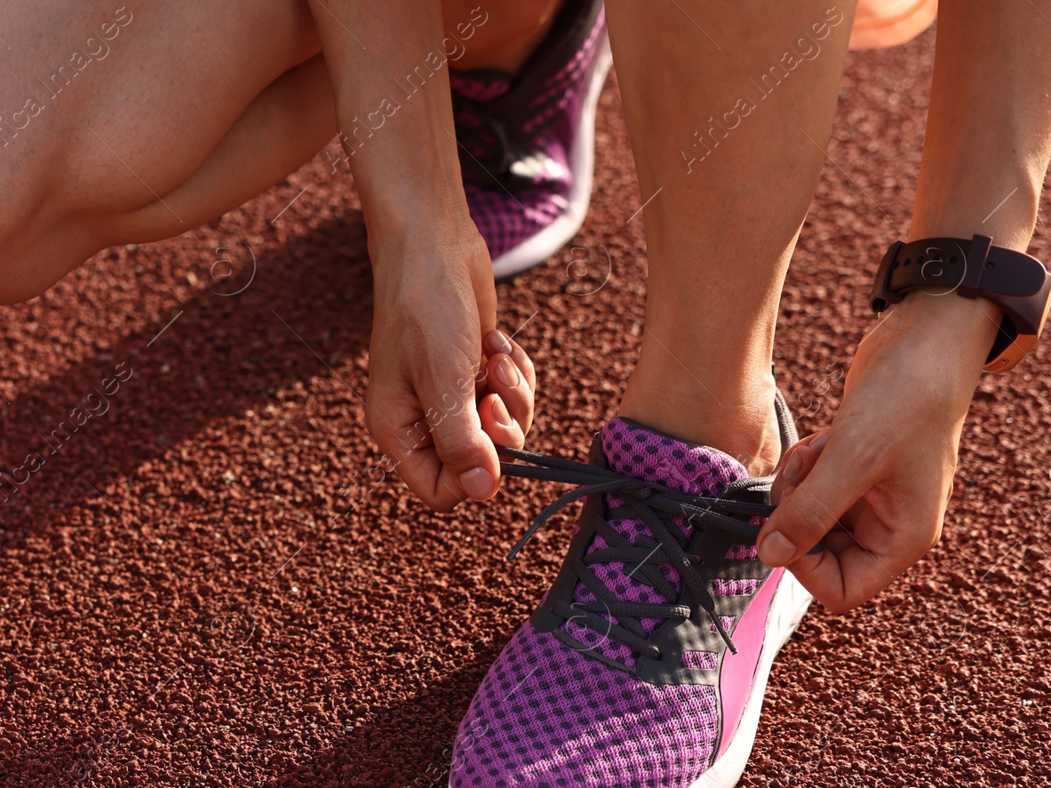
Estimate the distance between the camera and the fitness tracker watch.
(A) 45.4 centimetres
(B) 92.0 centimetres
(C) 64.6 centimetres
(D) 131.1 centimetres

(C)

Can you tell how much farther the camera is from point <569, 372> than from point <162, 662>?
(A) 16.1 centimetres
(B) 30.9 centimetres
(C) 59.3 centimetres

(A)

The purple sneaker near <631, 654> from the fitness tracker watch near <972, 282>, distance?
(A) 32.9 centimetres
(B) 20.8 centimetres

(B)

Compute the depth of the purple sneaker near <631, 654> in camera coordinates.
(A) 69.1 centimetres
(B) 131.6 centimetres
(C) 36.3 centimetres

(A)

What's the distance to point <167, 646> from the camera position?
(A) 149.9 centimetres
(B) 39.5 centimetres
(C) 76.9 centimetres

(C)

